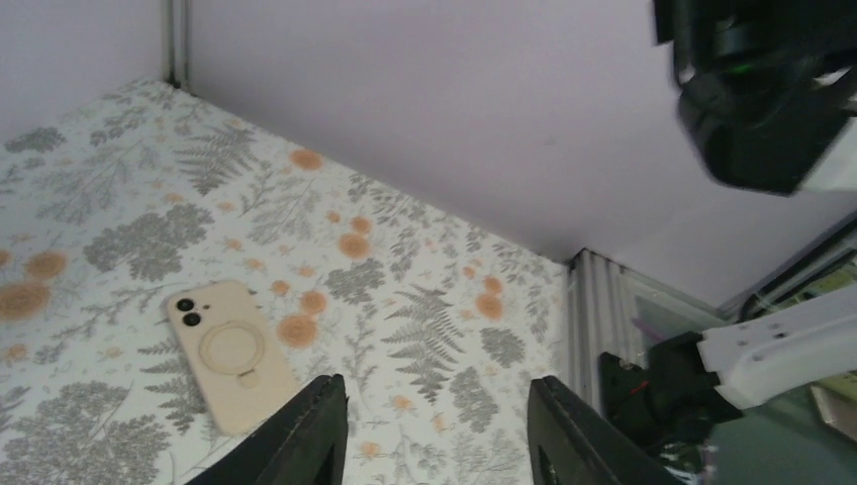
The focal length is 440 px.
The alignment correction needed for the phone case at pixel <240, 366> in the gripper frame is 181 mm left and 203 mm down.
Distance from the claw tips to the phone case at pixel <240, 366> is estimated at 364 mm.
